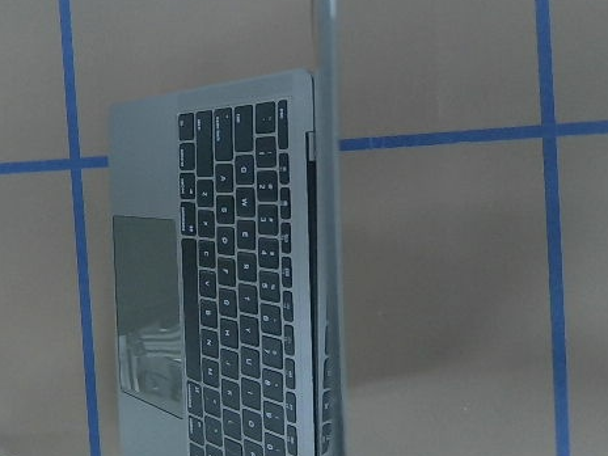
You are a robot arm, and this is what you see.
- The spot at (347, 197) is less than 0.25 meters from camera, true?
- No.
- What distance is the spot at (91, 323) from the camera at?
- 0.546 meters.
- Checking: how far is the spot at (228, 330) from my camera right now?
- 0.394 meters.
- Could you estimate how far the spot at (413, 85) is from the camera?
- 0.487 meters.
